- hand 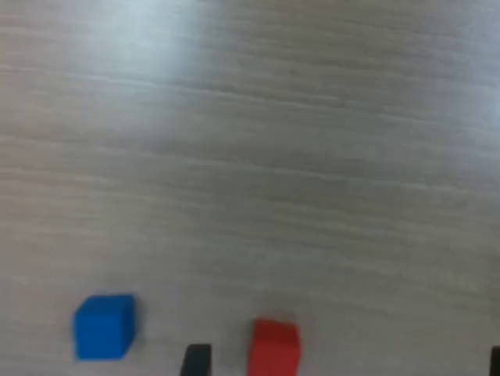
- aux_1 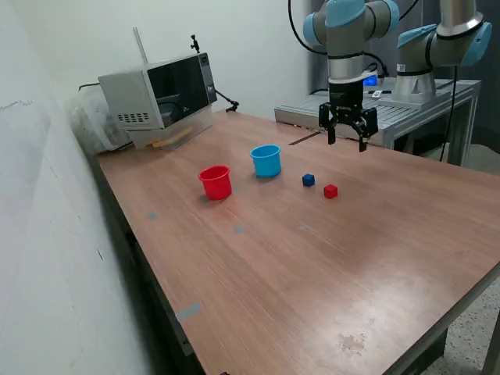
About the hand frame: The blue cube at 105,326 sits 247 mm from the camera.
